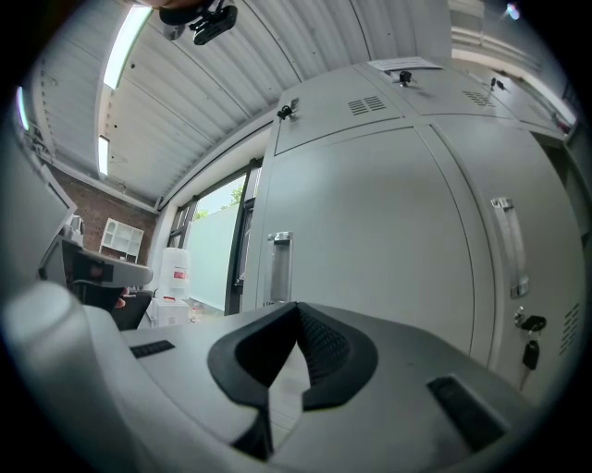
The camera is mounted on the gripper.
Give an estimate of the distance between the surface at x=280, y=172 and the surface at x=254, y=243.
13.7 cm
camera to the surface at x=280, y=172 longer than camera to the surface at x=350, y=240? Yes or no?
yes
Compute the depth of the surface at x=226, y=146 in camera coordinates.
153.7 cm
